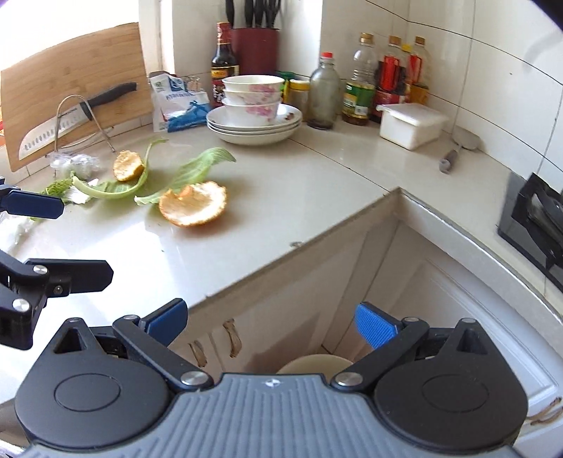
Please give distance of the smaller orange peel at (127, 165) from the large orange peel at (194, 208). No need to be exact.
0.20m
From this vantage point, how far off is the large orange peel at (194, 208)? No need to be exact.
0.29m
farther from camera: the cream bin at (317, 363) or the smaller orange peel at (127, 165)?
The cream bin
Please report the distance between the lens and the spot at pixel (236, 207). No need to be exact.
0.32m
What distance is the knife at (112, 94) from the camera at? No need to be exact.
0.41m
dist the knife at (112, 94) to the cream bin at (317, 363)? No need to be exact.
0.73m
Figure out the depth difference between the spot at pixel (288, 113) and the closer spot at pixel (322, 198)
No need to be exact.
0.15m
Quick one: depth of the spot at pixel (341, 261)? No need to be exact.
0.54m
